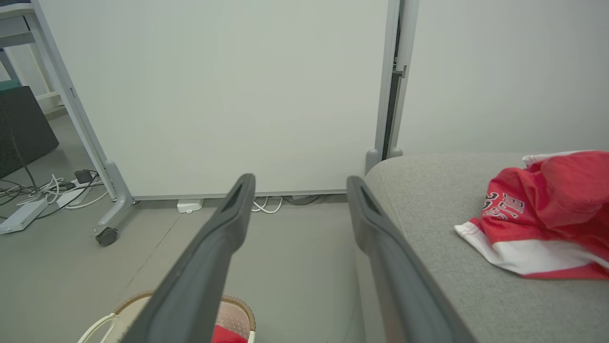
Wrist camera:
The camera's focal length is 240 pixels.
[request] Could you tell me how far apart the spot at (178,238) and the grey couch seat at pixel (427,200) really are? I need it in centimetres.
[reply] about 80.0 centimeters
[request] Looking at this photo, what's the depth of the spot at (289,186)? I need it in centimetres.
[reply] about 86.8 centimeters
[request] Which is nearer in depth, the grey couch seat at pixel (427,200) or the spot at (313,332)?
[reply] the grey couch seat at pixel (427,200)
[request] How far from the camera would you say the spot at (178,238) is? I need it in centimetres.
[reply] about 80.8 centimeters
